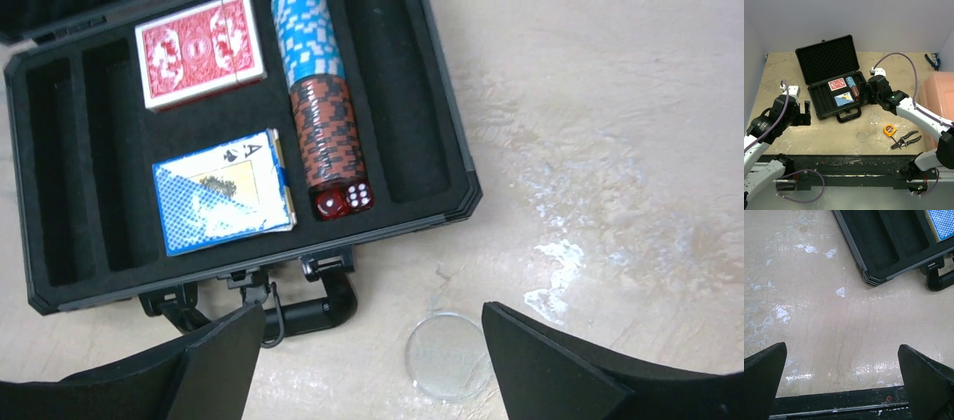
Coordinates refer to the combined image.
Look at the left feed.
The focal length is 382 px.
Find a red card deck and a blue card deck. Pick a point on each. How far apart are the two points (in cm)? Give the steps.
Red card deck: pixel (199, 52), depth ≈ 26.7 cm
Blue card deck: pixel (220, 194), depth ≈ 25.1 cm
Offset across the image ≈ 10.3 cm
Depth offset = 26.7 - 25.1 = 1.6 cm
Total distance = √(offset across the image² + depth offset²) = √(10.3² + 1.6²) = 10.4 cm
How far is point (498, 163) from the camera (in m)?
0.289
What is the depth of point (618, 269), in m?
0.270
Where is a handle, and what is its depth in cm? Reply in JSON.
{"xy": [307, 308], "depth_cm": 27.7}
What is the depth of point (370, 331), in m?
0.291
